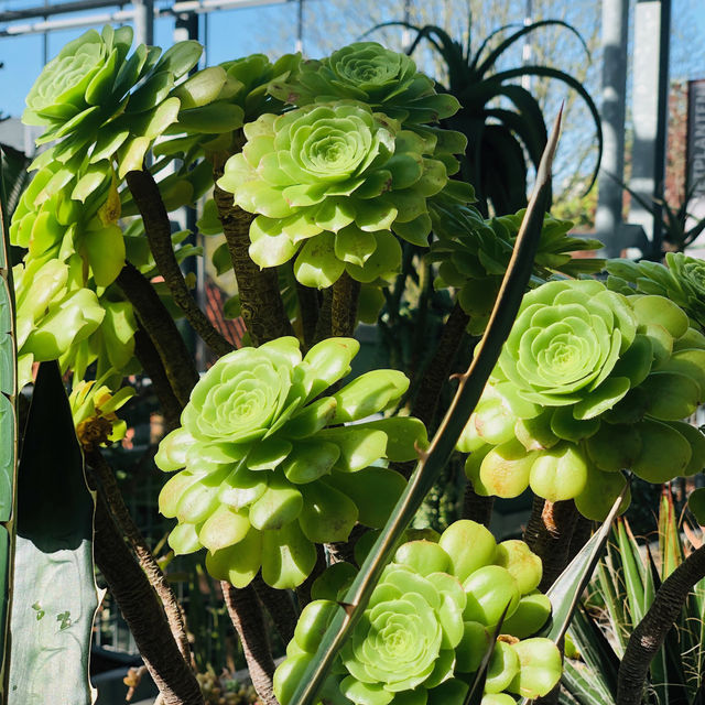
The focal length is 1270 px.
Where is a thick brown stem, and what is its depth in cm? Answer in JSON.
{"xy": [140, 548], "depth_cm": 106.0}
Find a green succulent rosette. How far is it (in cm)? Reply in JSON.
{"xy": [283, 458], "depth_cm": 84.2}
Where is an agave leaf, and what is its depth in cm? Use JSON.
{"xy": [577, 577], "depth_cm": 88.8}
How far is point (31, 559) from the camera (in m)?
0.898
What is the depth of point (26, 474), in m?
0.889
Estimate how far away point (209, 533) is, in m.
0.843
